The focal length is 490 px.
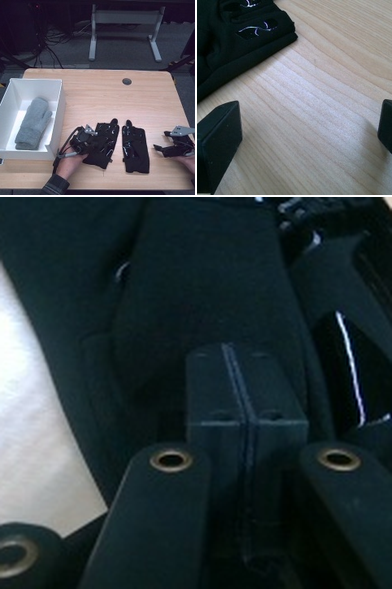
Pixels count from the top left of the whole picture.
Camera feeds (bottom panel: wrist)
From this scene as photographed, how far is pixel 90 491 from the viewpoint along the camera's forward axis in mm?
105

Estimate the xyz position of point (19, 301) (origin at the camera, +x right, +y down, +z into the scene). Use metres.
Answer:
(-0.042, -0.022, 0.114)

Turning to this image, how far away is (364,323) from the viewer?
11.1 centimetres

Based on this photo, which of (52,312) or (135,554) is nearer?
(135,554)

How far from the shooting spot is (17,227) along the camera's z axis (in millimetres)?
119

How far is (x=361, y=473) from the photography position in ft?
0.235

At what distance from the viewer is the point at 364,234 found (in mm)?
123

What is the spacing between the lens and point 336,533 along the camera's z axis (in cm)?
6.2

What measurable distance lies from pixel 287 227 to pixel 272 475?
6.8 centimetres

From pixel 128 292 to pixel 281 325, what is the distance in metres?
0.034

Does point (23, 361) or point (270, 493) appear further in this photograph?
point (23, 361)

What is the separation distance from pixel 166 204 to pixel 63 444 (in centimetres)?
6.1

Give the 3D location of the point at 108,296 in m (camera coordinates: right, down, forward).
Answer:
(-0.019, -0.021, 0.106)

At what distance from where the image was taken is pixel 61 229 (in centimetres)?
12.0

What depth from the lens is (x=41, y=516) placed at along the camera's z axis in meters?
0.102

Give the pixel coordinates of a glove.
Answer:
(200, 294)

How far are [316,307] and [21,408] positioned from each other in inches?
2.77

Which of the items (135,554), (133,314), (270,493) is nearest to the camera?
(135,554)
